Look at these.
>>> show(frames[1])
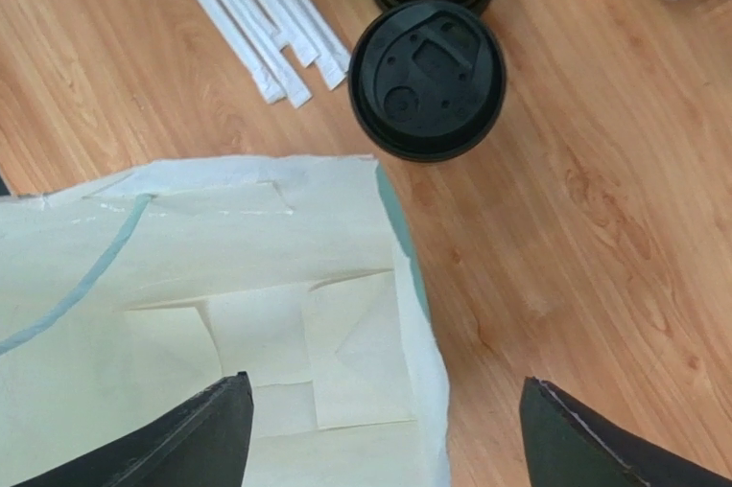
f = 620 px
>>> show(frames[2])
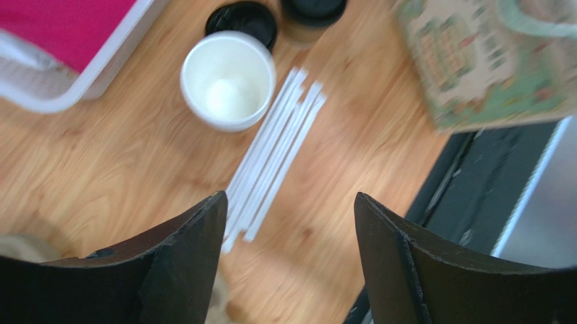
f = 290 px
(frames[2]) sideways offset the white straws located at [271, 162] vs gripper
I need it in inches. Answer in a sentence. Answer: It's 1.3 inches left.
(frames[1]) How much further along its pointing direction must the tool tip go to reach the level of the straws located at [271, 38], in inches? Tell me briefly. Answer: Looks like 13.9 inches.
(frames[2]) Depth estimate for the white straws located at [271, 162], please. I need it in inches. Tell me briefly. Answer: Roughly 16.8 inches.
